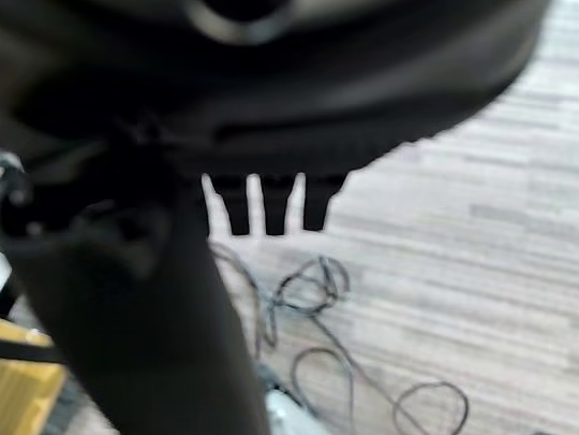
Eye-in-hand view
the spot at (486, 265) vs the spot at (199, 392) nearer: the spot at (199, 392)
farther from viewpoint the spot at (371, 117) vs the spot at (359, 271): the spot at (359, 271)
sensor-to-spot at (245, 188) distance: 9.7 cm
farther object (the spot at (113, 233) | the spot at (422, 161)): the spot at (422, 161)
